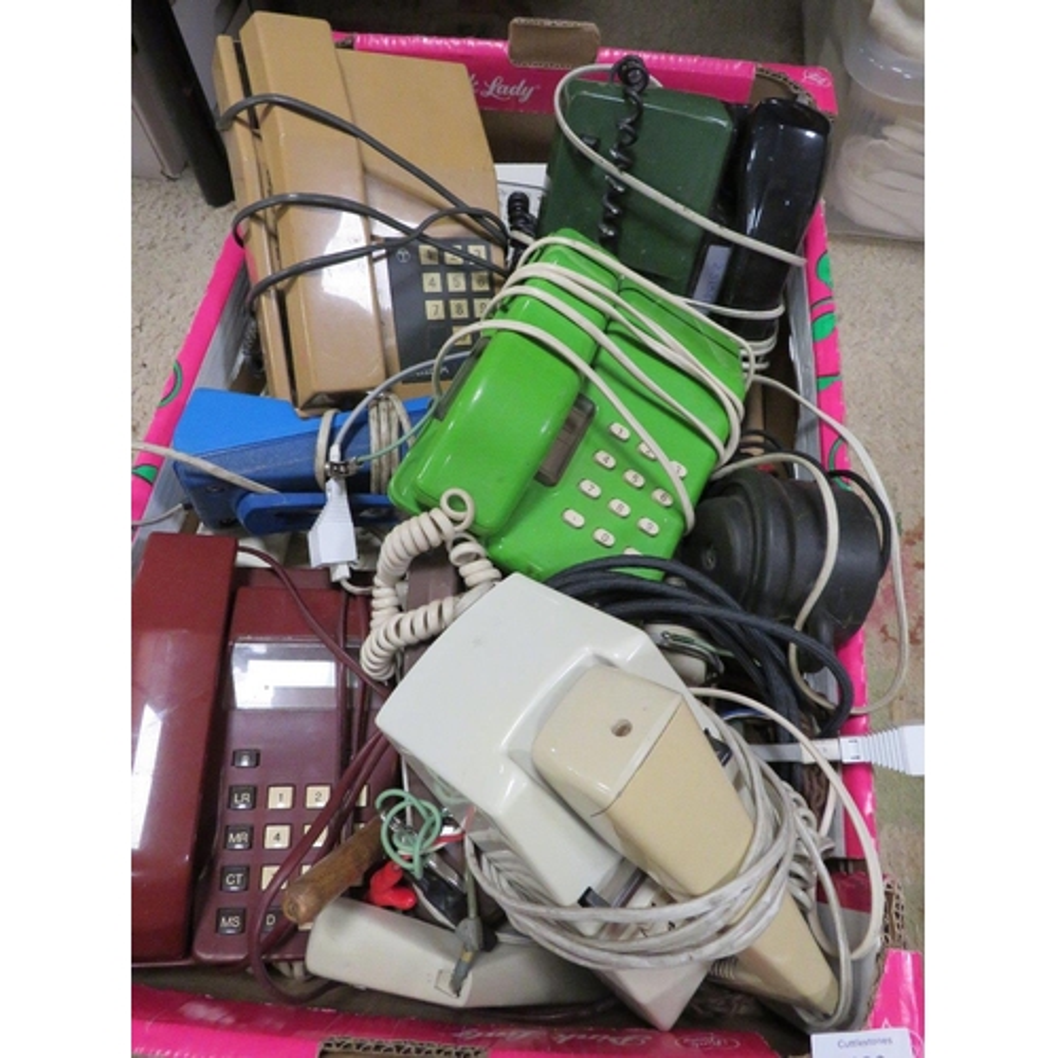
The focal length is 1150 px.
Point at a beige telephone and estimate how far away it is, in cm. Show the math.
Pixel: (329, 159)
Opposite edges: (320, 20), (384, 379)
Size in the image = sqrt((384 - 320)^2 + (379 - 20)^2) = 365 px
Real size ≈ 21.6 cm
Depth = focal length * real size / size in the image = 1150 * 21.6 / 365 = 68.1 cm
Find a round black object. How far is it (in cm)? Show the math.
Pixel: (788, 551)
Opposite edges: (697, 508), (877, 591)
Size in the image = sqrt((877 - 697)^2 + (591 - 508)^2) = 198 px
Real size ≈ 10.1 cm
Depth = focal length * real size / size in the image = 1150 * 10.1 / 198 = 58.7 cm
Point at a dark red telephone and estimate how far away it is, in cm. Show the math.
Pixel: (233, 745)
Opposite edges: (212, 961), (238, 546)
Size in the image = sqrt((238 - 212)^2 + (961 - 546)^2) = 416 px
Real size ≈ 20.8 cm
Depth = focal length * real size / size in the image = 1150 * 20.8 / 416 = 57.5 cm
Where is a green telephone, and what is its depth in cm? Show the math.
Pixel: (580, 413)
Opposite edges: (479, 536), (678, 299)
Size in the image = sqrt((678 - 479)^2 + (536 - 299)^2) = 309 px
Real size ≈ 16.2 cm
Depth = focal length * real size / size in the image = 1150 * 16.2 / 309 = 60.3 cm
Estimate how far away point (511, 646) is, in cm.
47.4
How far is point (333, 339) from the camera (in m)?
0.658
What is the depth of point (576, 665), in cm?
46.7
